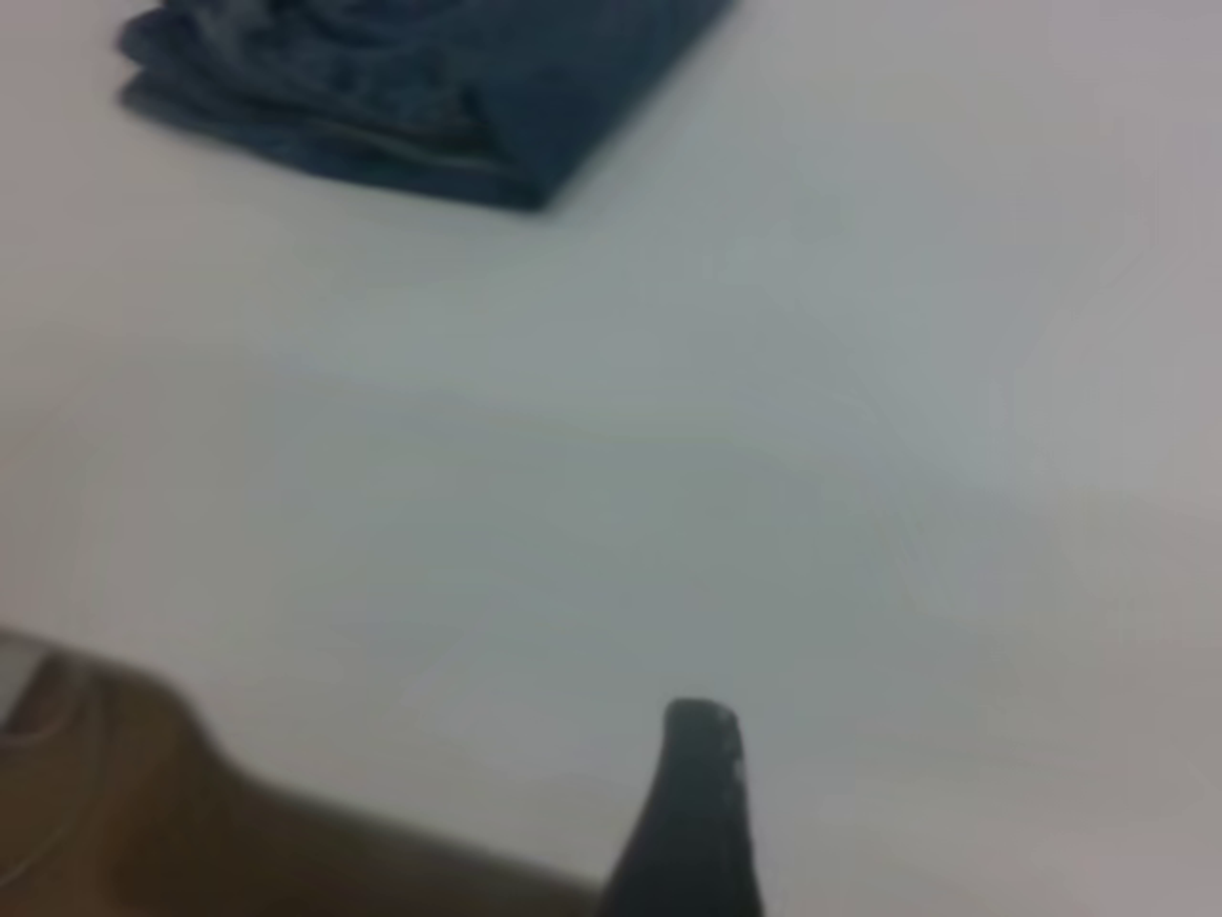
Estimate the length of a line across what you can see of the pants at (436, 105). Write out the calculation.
Actual span: about 27.1 cm
Edge pixels: (125, 105), (636, 105)
Span in the image = 636 - 125 = 511 px
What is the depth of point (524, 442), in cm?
49.3
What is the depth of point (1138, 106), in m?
0.562
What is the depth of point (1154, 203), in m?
0.530
